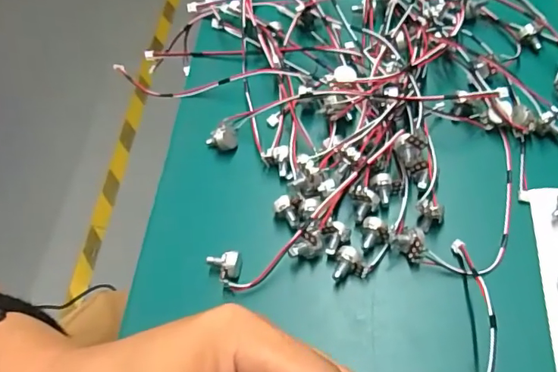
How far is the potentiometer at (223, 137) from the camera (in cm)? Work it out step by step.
Endpoints: (206, 140), (237, 140)
Physical size ≈ 2.3 cm
Apparent size = 237 − 206 = 31 px
Focal length ≈ 490 px
Depth = focal length × physical size ÷ apparent size = 490 × 2.3 ÷ 31 = 36.4 cm
